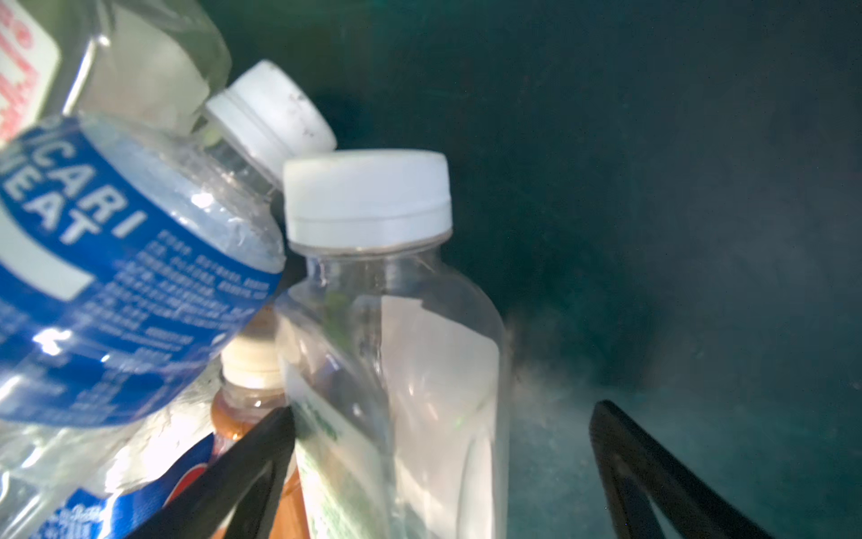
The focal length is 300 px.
Prompt: Is the Pocari Sweat bottle at (142, 253) farther from the gripper's fingertips than 40 millimeters, taking the shortest straight path?
[A] Yes [B] No
Response: A

Prompt: Is the end effector's horizontal position to the right of the orange-capped bottle at (249, 395)?
[A] No [B] Yes
Response: B

Prompt: As seen in the frame, should the Pocari Sweat bottle at (142, 253) be carried up or down to reach the orange-capped bottle at (249, 395)?
[A] down [B] up
Response: A

Prompt: in terms of distance from the camera, is the Pocari Sweat bottle at (142, 253) farther or closer than the orange-capped bottle at (249, 395)?
[A] farther [B] closer
Response: B

